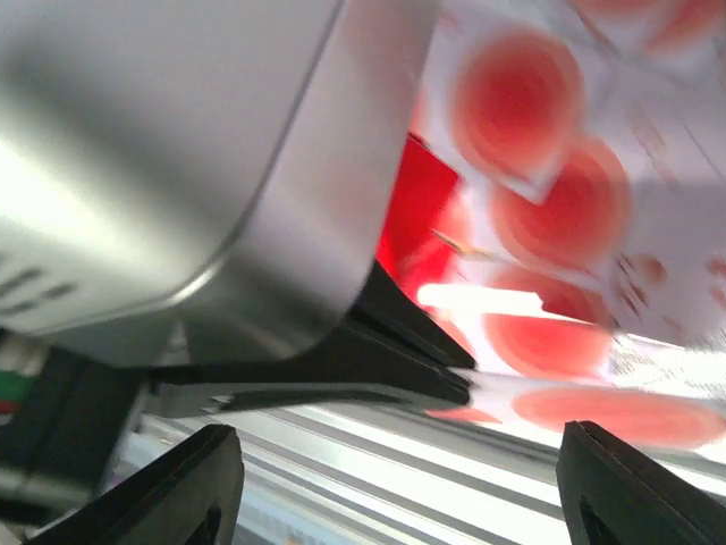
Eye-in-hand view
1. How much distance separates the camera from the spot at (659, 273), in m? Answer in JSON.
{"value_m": 0.166}
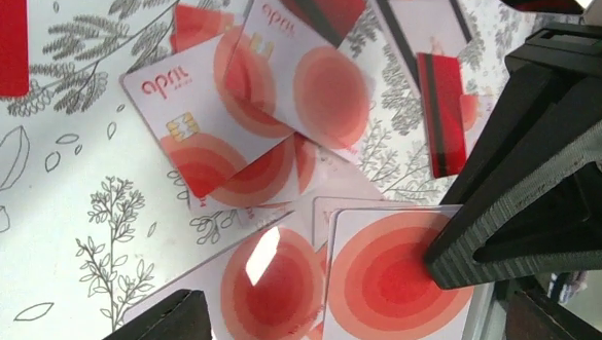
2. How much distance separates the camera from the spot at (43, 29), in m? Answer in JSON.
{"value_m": 0.155}
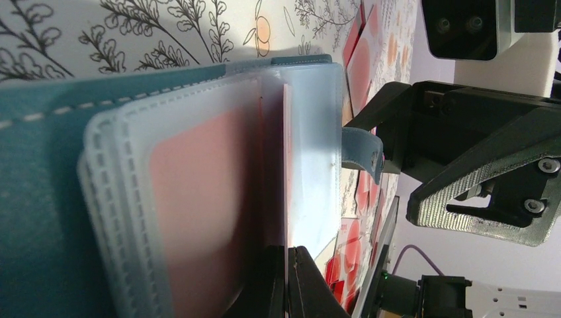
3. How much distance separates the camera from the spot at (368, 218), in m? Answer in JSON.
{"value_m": 0.374}
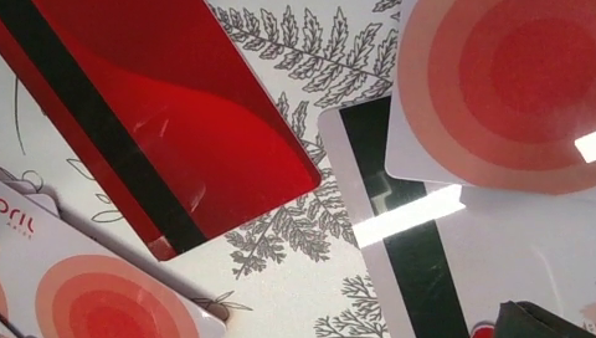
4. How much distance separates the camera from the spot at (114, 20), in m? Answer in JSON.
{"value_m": 0.117}
